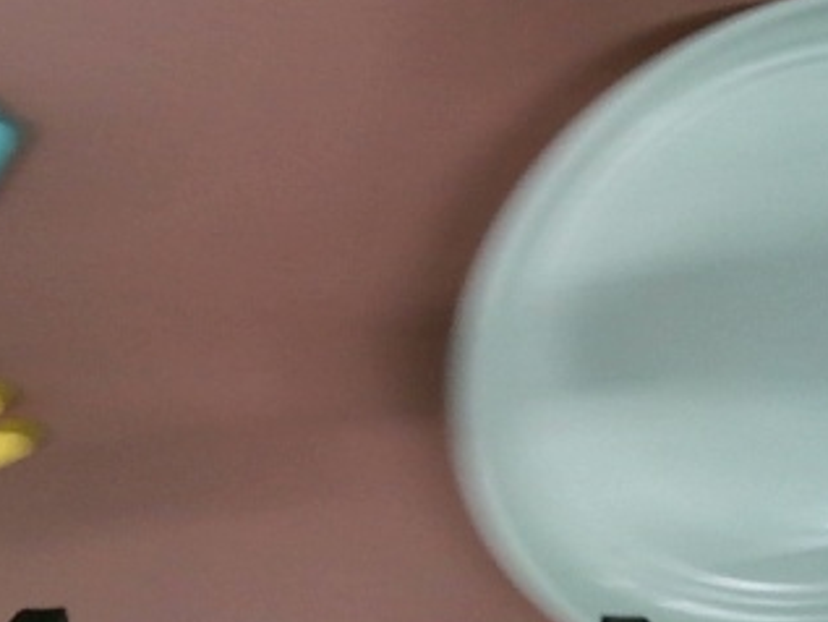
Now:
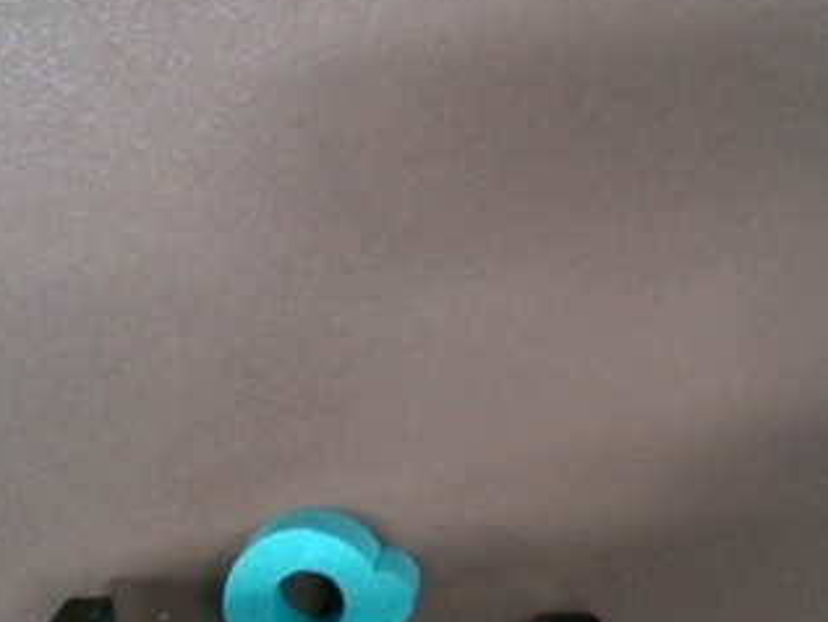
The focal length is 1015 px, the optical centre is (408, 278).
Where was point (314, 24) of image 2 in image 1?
out of view
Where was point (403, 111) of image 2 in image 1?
out of view
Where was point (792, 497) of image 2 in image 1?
[224, 93]
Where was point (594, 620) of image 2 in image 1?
on the gripper
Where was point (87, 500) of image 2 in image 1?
out of view
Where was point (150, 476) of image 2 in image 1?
out of view
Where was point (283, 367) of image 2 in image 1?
out of view
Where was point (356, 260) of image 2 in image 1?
out of view
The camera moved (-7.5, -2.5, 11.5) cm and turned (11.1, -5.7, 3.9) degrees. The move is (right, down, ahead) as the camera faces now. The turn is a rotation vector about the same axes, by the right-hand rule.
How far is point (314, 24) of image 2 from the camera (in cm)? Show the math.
Match in image 1: out of view, so can't triangulate
Depth ≈ 13.4 cm
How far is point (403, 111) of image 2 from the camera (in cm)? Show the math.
Match in image 1: out of view, so can't triangulate
Depth ≈ 13.5 cm
